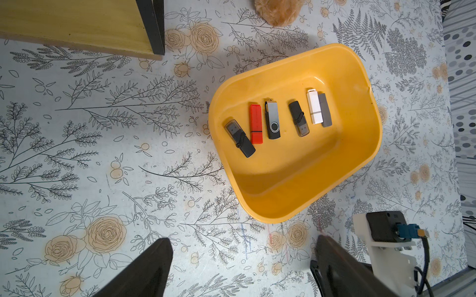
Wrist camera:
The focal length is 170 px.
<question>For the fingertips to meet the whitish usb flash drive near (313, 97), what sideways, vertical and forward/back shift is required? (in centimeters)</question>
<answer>right: 12.4 cm; up: 3.3 cm; forward: 22.7 cm</answer>
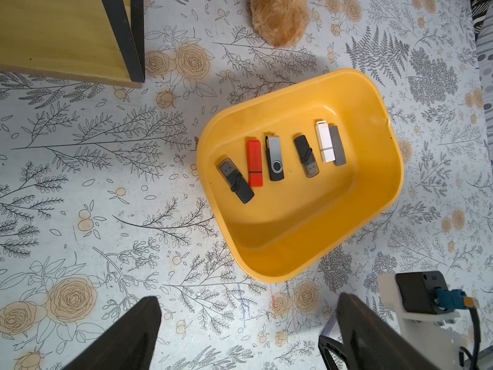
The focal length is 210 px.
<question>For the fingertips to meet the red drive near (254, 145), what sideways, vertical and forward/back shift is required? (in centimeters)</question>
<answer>right: 1.4 cm; up: 1.2 cm; forward: 19.1 cm</answer>
